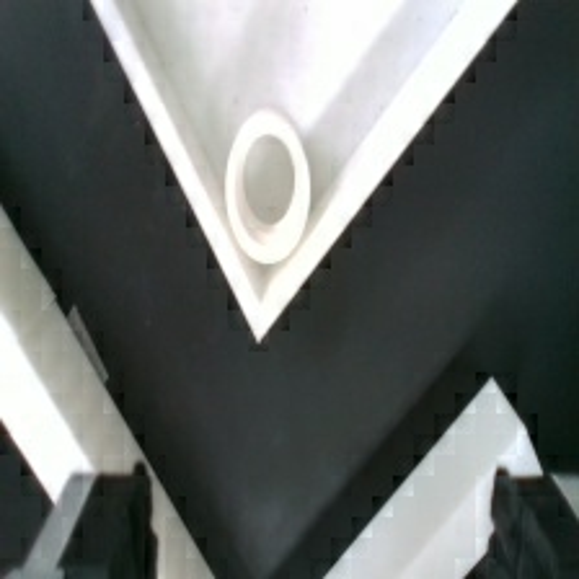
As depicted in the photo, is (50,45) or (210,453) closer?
(50,45)

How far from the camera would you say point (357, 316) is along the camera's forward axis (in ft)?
0.651

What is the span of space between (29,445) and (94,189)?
67 mm

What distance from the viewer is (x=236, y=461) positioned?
20.9 cm

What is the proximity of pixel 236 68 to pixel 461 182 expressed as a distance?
106 mm

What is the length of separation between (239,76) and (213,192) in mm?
31

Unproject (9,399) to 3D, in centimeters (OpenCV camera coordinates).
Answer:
(-11.7, 2.6, 16.8)

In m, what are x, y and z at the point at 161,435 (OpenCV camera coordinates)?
(-0.066, 0.042, 0.205)

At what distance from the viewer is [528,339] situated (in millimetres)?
204

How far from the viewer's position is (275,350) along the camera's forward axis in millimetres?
200

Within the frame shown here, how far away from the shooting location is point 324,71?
7.05 inches

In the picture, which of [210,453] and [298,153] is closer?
[298,153]

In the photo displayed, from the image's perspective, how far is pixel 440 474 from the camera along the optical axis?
7.73 inches

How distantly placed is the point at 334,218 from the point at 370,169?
19mm

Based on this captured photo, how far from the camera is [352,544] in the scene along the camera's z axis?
209mm

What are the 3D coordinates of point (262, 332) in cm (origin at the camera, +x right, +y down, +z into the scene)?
(-1.4, 1.2, 18.2)

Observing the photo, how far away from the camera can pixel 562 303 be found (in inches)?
7.92

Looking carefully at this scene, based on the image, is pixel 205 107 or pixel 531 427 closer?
pixel 205 107

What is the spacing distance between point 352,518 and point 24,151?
18.5 centimetres

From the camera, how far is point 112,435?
0.185 meters

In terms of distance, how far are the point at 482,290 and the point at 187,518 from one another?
0.162 meters
